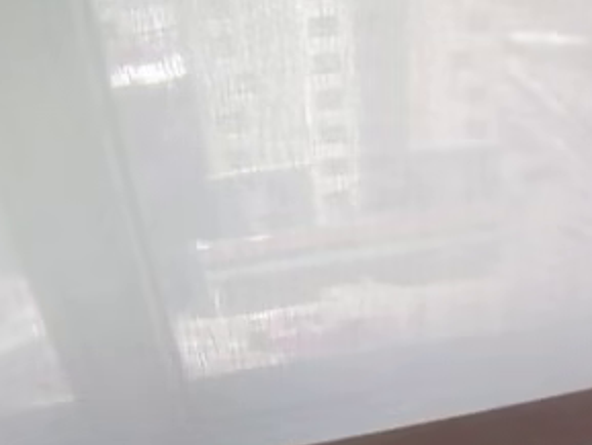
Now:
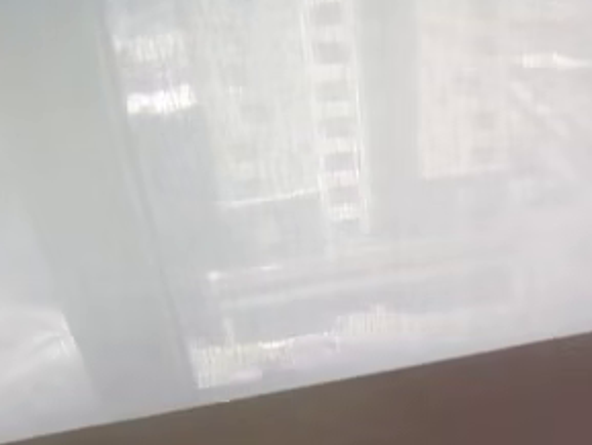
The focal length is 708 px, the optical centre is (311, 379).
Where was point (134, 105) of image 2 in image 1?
[119, 78]
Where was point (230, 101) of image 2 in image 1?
[220, 71]
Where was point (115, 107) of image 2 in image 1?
[97, 79]
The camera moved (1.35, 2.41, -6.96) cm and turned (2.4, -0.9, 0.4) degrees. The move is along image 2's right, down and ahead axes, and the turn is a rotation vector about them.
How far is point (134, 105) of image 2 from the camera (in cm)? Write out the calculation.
In image 1: (119, 78)
Lens distortion: too large to triangulate
Depth ≈ 38.8 cm
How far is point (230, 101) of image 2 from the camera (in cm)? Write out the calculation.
In image 1: (220, 71)
Lens distortion: too large to triangulate
Depth ≈ 39.7 cm
